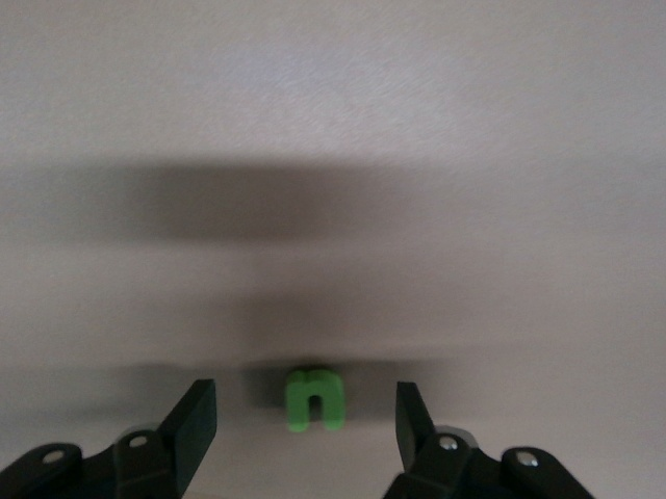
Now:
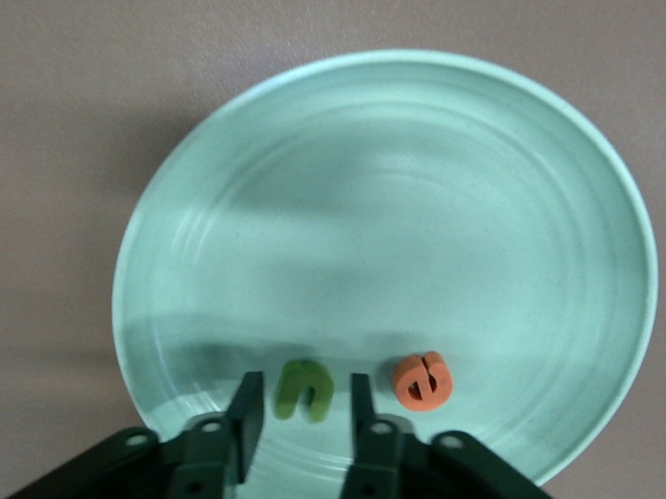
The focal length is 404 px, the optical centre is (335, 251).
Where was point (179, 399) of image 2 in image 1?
out of view
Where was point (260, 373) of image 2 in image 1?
on the gripper
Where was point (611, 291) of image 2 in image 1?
out of view
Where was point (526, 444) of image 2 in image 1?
out of view
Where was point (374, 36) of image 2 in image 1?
out of view
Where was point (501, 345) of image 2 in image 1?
out of view
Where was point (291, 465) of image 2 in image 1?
out of view
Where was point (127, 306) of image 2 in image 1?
out of view
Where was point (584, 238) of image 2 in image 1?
out of view
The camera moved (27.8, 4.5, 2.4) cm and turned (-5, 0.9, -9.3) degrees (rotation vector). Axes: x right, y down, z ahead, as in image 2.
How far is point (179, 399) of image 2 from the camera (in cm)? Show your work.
In image 1: out of view, so can't triangulate
Estimated depth ~ 16.3 cm
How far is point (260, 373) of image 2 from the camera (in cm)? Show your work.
In image 1: it moves with the camera, so can't triangulate
Estimated depth ~ 15.8 cm
